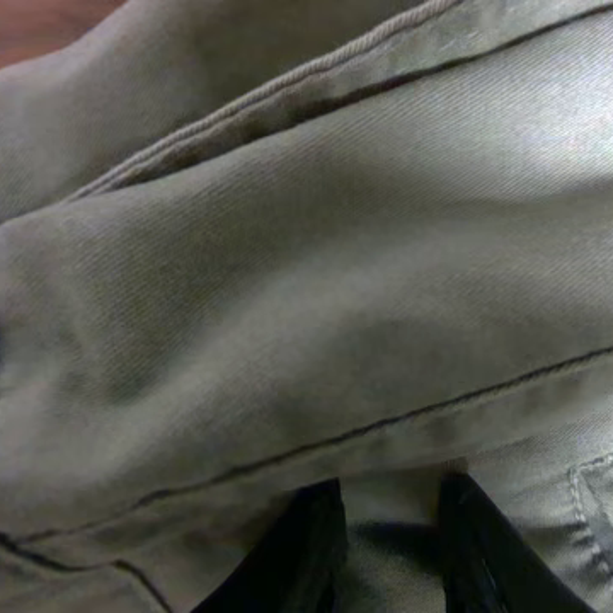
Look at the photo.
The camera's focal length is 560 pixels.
At what distance from the camera does the grey-green fabric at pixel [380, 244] appear?
Along the camera's viewing axis, the grey-green fabric is 8.7 centimeters out.
What left-right and up-down translation of the end effector aligns it with the grey-green fabric, leaving depth alone?
Lining the jaws up with the grey-green fabric requires a translation of 0.1 centimeters to the left and 4.3 centimeters up.
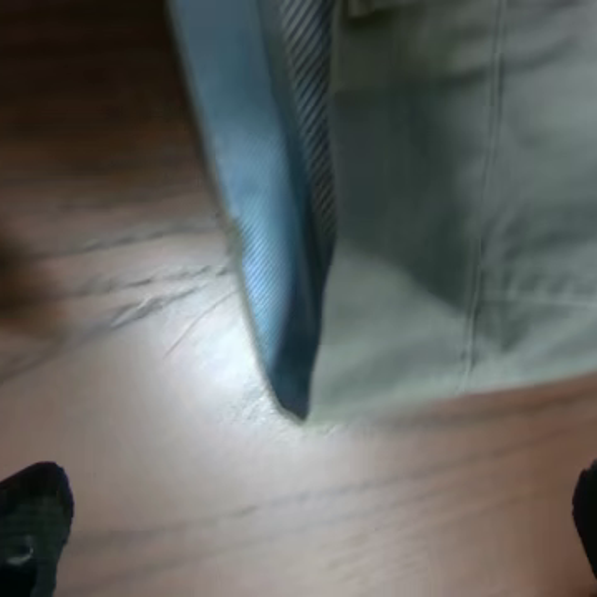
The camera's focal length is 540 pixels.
At what distance from the camera does the grey-green fabric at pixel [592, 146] appear?
Along the camera's viewing axis, the grey-green fabric is 14.0 centimeters out.
What left-right and up-down translation of the end effector aligns it with the grey-green fabric, leaving depth alone?
Lining the jaws up with the grey-green fabric requires a translation of 7.1 centimeters to the right and 4.6 centimeters up.
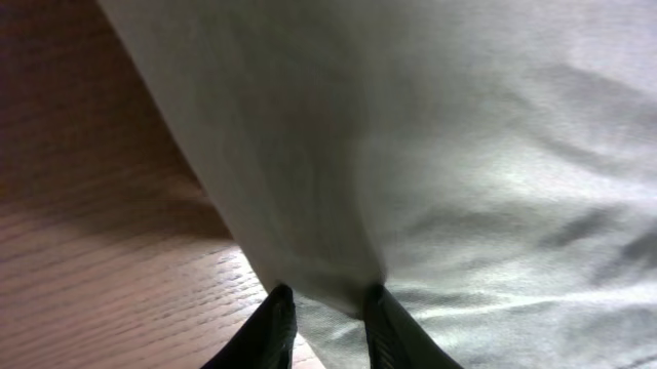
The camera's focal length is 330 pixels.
At what distance from the camera does the white garment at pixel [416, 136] appear?
Along the camera's viewing axis, the white garment is 10.4 centimeters out.
What left-right and up-down translation of the end effector aligns it with the white garment, leaving depth alone?
Lining the jaws up with the white garment requires a translation of 2.7 centimeters to the right and 4.0 centimeters up.
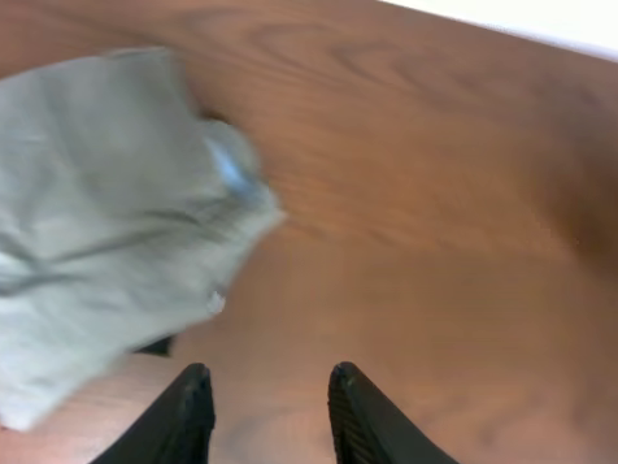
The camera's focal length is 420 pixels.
At what distance from the camera does the white garment at pixel [56, 206] appear?
Along the camera's viewing axis, the white garment at pixel [56, 206] is 31.5 centimeters out.
